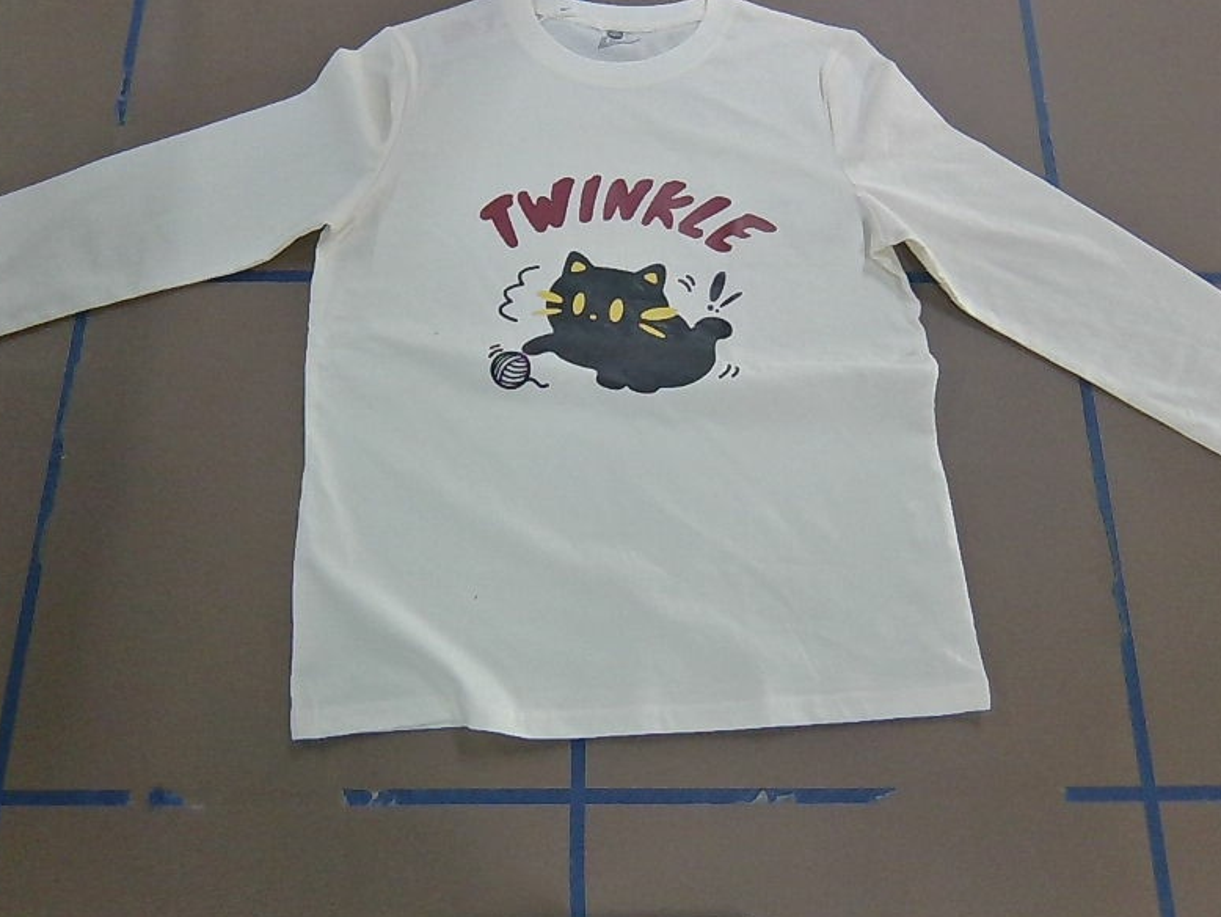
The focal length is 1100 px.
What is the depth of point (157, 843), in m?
0.740
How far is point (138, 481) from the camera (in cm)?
82.9
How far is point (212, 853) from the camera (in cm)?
73.8
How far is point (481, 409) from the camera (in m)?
0.855
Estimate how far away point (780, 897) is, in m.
0.736
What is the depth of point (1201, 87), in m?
0.975
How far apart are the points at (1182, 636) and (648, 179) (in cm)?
54.2
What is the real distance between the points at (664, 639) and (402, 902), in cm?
24.8
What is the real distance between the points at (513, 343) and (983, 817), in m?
0.483
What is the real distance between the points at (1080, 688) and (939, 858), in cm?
16.1
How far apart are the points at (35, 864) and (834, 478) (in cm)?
62.0
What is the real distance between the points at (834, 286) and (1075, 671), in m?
0.344
